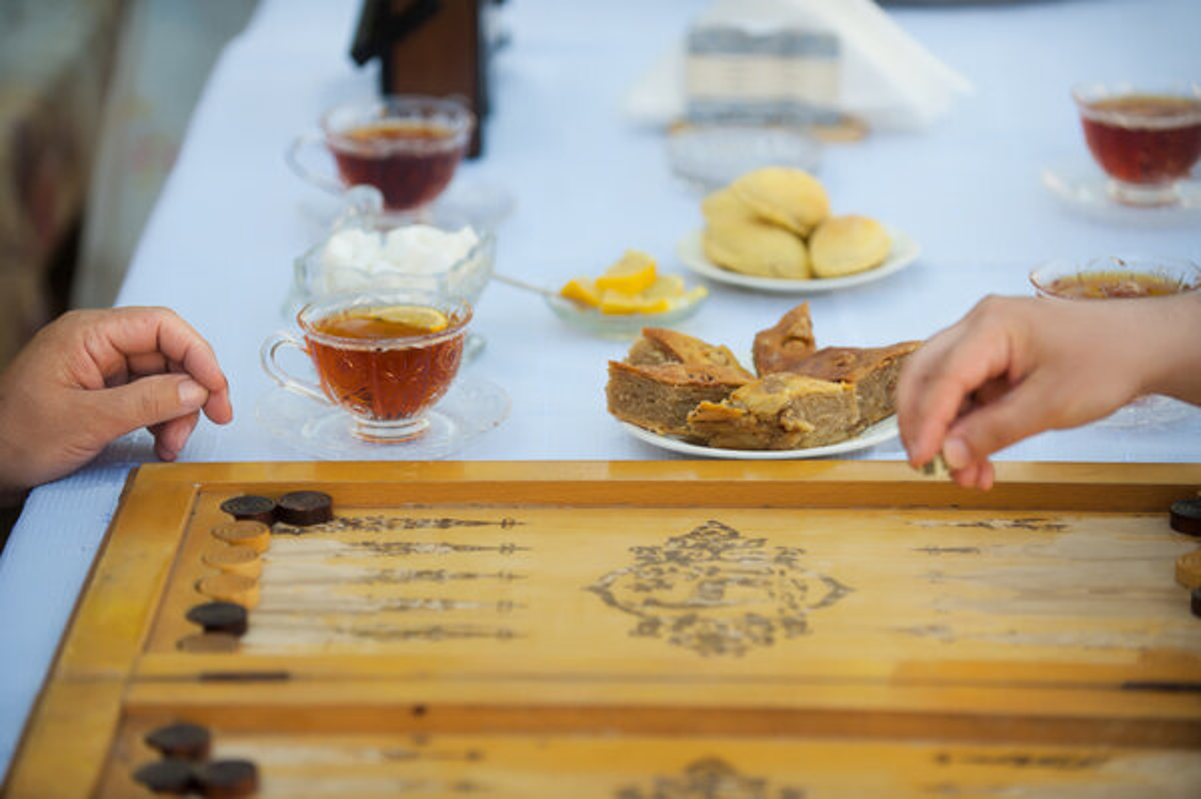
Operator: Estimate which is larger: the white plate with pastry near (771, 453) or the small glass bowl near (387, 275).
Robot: the white plate with pastry
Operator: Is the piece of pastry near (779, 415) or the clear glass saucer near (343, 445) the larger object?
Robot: the clear glass saucer
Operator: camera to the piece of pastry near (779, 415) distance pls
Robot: approximately 4.1 feet
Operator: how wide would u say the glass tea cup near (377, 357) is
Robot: approximately 0.3 feet
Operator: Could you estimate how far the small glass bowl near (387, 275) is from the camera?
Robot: approximately 4.7 feet
